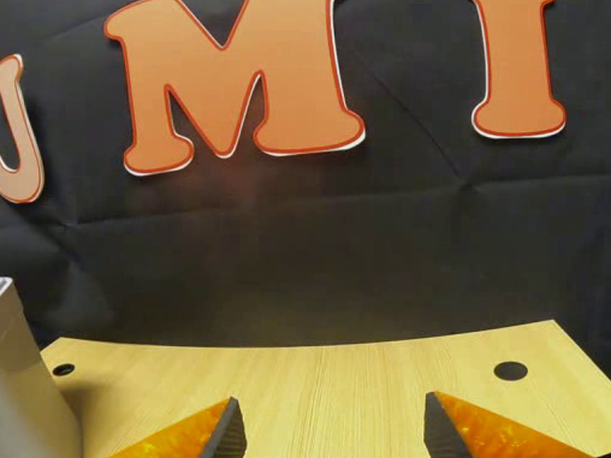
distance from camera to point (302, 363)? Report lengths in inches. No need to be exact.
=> Close to 24 inches.
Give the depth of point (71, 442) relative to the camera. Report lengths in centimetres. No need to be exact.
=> Around 37 centimetres.
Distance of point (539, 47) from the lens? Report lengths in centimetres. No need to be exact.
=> Around 43 centimetres.
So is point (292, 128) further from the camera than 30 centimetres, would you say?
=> Yes.
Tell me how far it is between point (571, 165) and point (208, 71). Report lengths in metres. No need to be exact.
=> They're about 0.56 metres apart.
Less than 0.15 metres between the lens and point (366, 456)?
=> No.
